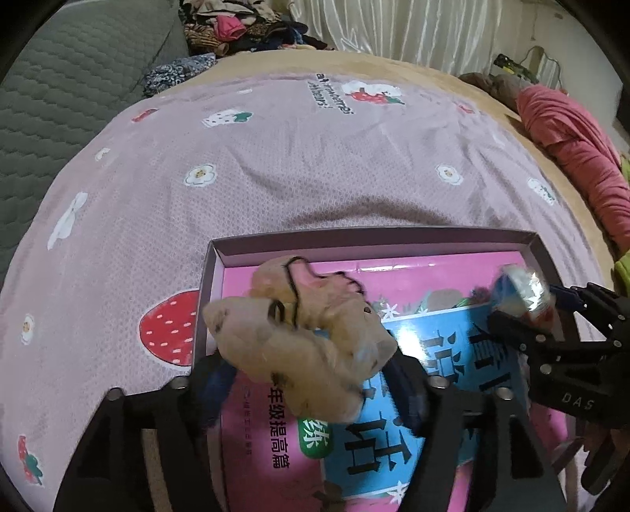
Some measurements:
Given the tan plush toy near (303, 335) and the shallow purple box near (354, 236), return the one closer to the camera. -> The tan plush toy.
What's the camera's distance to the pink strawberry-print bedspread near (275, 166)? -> 22.0 cm.
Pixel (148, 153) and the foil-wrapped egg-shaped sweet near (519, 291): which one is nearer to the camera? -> The foil-wrapped egg-shaped sweet near (519, 291).
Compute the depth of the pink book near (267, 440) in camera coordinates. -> 11.4 cm.
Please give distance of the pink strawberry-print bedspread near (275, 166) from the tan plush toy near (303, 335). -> 18.5 cm.
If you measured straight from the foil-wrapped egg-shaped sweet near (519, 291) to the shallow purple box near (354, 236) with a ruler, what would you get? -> 12.2 cm.
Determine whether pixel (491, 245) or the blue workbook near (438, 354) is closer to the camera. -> The blue workbook near (438, 354).
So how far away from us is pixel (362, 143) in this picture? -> 25.2 cm.
